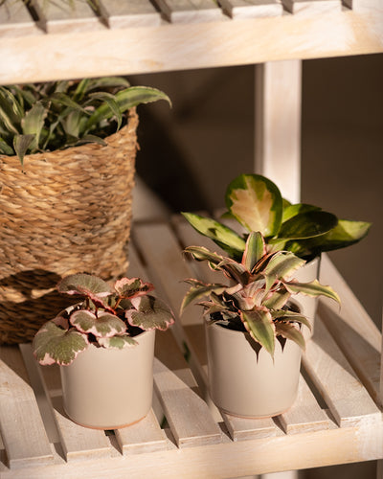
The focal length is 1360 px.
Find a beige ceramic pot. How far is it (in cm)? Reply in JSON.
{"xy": [110, 384], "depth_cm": 117.0}
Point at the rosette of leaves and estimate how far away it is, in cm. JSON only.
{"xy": [277, 222], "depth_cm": 127.7}
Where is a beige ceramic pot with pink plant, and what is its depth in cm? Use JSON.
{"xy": [103, 349], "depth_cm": 115.1}
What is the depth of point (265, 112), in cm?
152.4
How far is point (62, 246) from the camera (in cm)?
126.0
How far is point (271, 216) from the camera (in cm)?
127.9
